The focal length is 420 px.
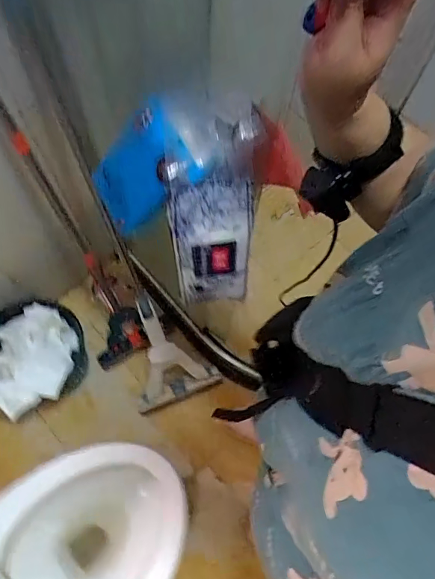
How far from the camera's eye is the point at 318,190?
15.57 inches

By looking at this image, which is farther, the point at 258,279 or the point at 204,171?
the point at 258,279

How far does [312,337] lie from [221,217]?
21.0cm

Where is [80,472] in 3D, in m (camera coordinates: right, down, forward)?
(-0.306, 0.409, 0.943)

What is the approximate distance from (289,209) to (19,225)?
1013 millimetres

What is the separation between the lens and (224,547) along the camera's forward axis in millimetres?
1205

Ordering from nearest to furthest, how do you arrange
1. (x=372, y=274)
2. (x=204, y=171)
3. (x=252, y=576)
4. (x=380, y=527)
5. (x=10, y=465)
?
(x=380, y=527)
(x=372, y=274)
(x=204, y=171)
(x=252, y=576)
(x=10, y=465)

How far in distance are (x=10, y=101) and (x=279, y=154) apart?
65.4 centimetres

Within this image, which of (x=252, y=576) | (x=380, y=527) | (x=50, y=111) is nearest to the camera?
(x=380, y=527)

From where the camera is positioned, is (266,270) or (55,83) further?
(266,270)

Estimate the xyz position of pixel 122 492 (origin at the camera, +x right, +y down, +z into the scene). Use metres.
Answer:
(-0.233, 0.501, 1.044)

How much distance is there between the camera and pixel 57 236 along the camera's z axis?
1.31m

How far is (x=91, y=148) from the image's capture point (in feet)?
3.09

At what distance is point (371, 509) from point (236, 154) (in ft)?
1.22

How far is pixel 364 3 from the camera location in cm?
28.0

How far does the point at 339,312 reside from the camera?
0.36 meters

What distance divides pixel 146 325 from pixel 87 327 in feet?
1.15

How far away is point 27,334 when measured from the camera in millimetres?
1194

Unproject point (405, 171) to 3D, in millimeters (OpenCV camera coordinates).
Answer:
(182, -115, 409)

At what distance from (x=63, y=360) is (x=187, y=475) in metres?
0.51

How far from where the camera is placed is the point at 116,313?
1.36 metres

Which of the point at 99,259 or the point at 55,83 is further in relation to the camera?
the point at 99,259

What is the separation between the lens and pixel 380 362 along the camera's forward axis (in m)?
0.31
